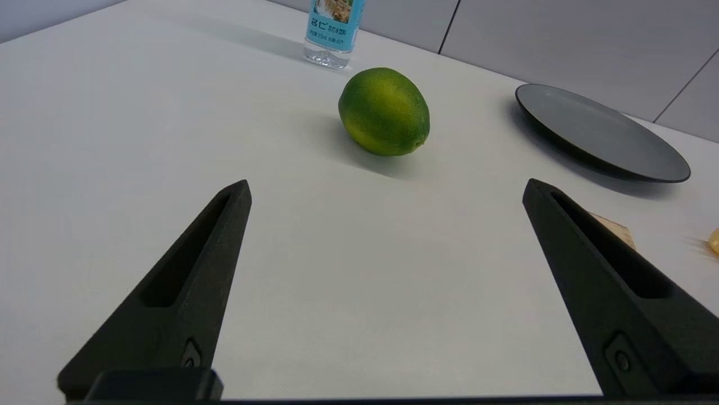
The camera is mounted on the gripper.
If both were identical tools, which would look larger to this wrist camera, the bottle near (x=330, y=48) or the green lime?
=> The green lime
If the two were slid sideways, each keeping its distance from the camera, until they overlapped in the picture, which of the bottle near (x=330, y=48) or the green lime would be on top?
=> The green lime
